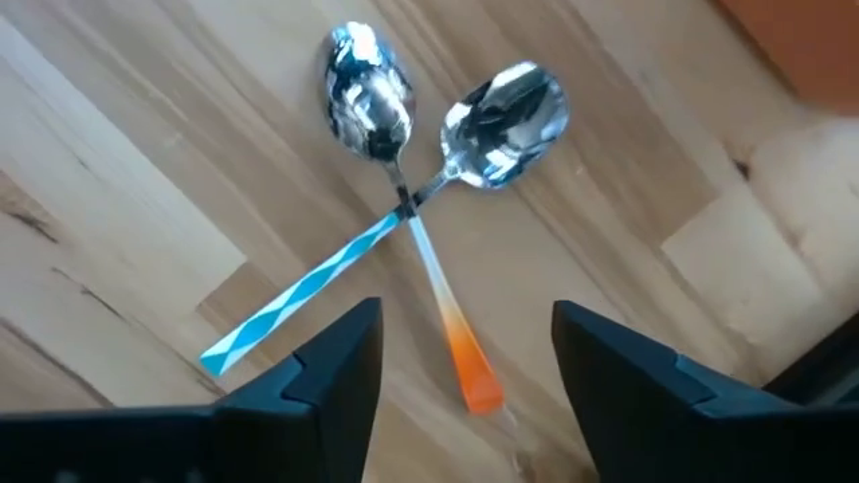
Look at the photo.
Scanning the image left to right, which of the orange-tipped handle at (478, 381) or the blue-and-white striped handle at (239, 341) would the arm reach last?
the orange-tipped handle
If a robot asked for the rightmost of the utensil at (505, 122) and the blue-and-white striped handle at (239, 341) picked the utensil at (505, 122), did it make a mistake?
no
